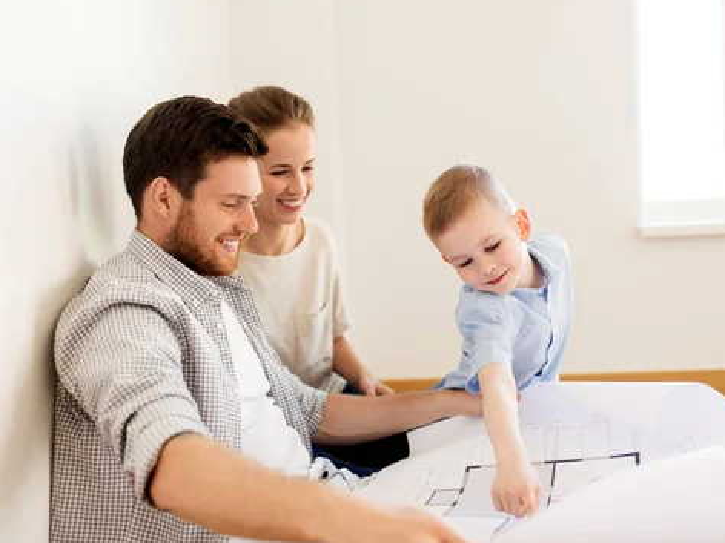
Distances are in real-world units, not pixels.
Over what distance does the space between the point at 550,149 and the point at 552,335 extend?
1.90 meters

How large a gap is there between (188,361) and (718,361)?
278 cm

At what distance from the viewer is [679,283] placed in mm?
3706

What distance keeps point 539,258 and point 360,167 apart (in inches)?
73.0

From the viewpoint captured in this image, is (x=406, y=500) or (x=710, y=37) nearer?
(x=406, y=500)

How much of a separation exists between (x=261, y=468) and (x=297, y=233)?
4.41 feet

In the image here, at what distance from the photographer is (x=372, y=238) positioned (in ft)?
12.3

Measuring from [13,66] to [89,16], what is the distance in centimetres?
39

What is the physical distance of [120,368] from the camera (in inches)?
46.5

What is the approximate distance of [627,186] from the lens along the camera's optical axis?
3.68m

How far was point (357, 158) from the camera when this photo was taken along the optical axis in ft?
12.2

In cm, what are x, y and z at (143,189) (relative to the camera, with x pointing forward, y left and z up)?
(155, 31, 12)

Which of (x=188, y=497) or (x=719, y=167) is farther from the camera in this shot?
(x=719, y=167)

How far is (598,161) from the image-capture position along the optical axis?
3682mm

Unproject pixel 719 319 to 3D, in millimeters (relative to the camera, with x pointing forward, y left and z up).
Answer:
(3706, -1232, -167)

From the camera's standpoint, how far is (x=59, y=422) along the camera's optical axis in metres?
1.38

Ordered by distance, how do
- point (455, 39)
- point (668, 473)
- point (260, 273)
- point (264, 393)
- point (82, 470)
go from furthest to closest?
point (455, 39)
point (260, 273)
point (264, 393)
point (82, 470)
point (668, 473)

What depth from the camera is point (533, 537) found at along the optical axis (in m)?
0.85

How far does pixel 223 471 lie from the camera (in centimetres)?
101

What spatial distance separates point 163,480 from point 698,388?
85 centimetres

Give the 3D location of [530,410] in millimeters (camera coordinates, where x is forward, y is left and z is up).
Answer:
(1712, -267, -221)

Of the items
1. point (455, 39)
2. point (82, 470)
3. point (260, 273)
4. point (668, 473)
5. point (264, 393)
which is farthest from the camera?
point (455, 39)

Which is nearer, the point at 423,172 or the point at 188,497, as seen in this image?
the point at 188,497
